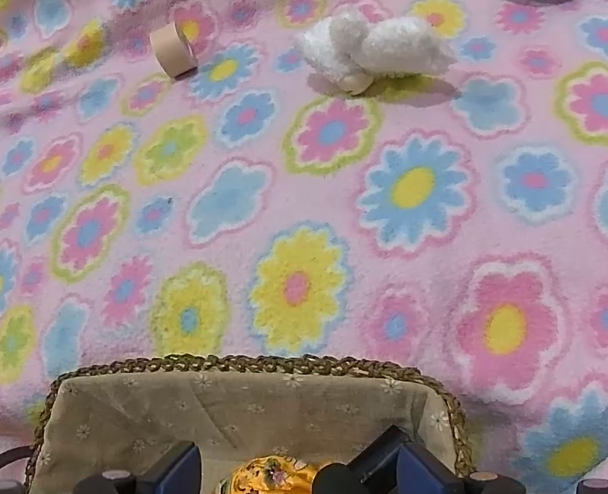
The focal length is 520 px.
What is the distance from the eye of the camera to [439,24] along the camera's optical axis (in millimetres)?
376

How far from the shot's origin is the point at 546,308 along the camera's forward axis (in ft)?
0.750

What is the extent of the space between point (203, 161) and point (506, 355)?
244 millimetres

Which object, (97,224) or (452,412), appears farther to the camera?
(97,224)

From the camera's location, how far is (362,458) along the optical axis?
9.28 inches

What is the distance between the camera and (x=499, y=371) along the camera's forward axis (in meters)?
0.227

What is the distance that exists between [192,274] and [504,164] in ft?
0.620

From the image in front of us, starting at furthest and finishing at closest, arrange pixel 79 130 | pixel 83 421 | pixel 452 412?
1. pixel 79 130
2. pixel 83 421
3. pixel 452 412

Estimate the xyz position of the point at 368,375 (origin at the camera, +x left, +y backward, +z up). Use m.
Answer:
(-0.029, -0.226, -0.057)

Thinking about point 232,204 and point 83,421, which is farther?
point 232,204

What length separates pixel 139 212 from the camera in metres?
0.354

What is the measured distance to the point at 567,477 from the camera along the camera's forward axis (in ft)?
0.690

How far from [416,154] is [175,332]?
6.89 inches

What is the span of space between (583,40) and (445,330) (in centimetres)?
24.1

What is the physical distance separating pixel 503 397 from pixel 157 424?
0.670 ft

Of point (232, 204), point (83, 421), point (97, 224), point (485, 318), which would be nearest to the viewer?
point (485, 318)

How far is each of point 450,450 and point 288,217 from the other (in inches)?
6.30

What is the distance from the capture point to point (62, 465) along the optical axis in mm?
263

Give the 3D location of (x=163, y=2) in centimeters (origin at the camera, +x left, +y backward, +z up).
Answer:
(13.5, -45.8, 24.4)

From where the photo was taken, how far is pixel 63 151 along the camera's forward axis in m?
0.445

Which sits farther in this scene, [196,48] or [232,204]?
[196,48]

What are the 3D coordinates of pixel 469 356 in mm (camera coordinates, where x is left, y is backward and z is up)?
(-79, -235, -50)

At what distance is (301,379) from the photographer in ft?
0.769
